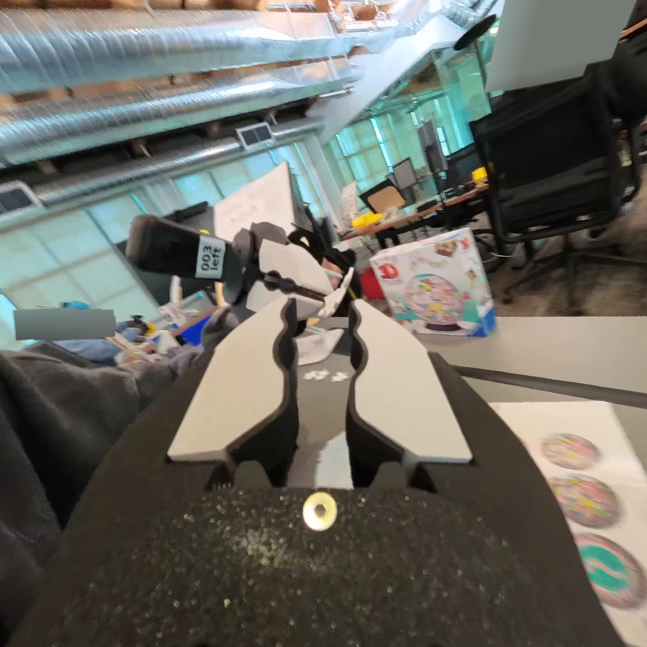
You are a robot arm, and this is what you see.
Could you estimate how far the spot at <537, 283> is from the camera (mm)? Answer in JSON. Answer: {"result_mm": 1806}
Depth of the spot at <17, 558> from the viewer (mm)? Answer in JSON. Answer: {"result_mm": 212}
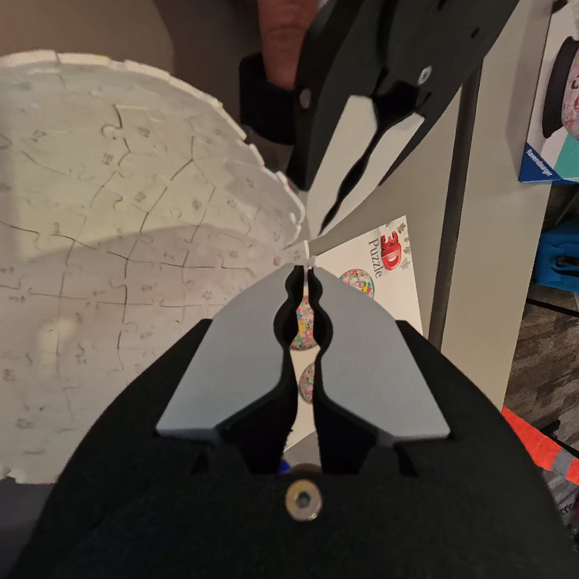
Could you estimate how far the spot at <515, 267> is from the camera (mm)? Answer in JSON. Answer: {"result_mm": 343}
Depth of the spot at <171, 53> from the viewer (mm)? Answer in JSON. Answer: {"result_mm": 161}
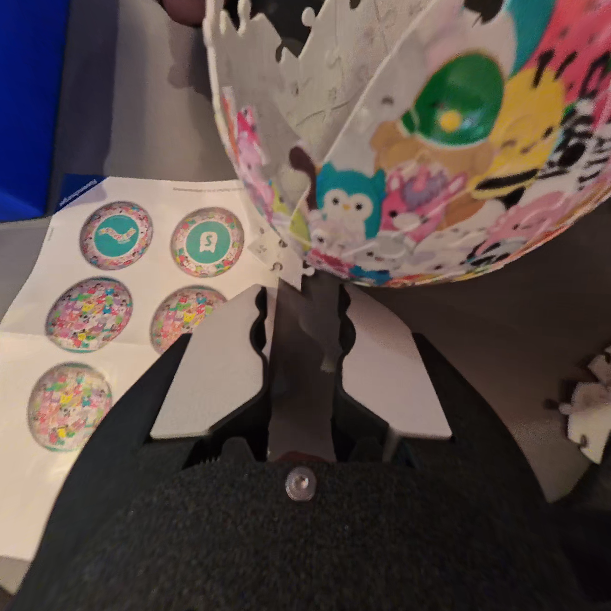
Could you estimate how far the spot at <79, 9> is from the camera (mm)? Answer in JSON. Answer: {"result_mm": 200}
Depth of the spot at <300, 198> from the viewer (mm)? Answer in JSON. Answer: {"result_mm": 60}
